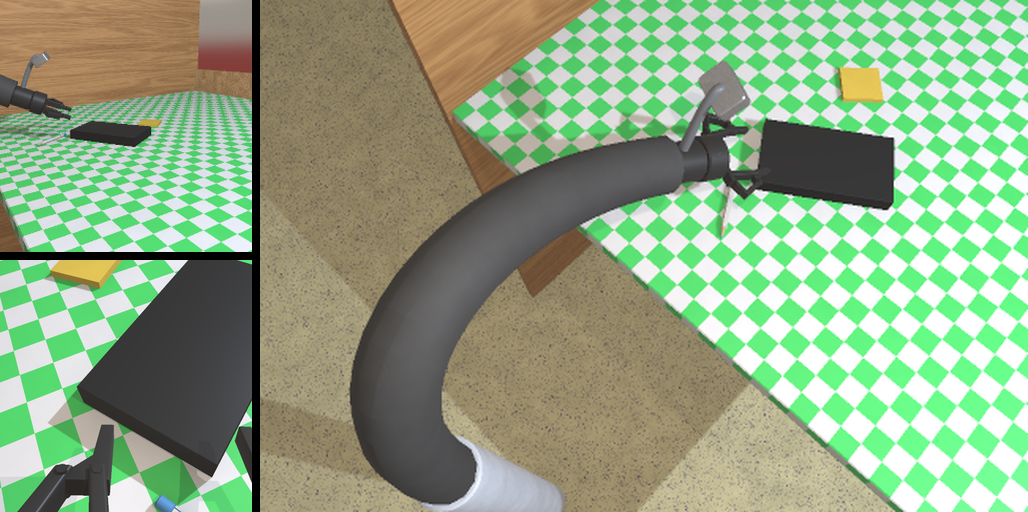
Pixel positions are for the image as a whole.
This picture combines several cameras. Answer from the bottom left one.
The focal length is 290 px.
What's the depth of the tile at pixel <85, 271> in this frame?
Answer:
0.335 m
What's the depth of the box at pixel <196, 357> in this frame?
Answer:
0.229 m
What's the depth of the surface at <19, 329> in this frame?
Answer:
0.306 m
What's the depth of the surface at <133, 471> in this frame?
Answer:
0.212 m
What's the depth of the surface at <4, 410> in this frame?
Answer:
0.254 m
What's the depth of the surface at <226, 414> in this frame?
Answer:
0.200 m
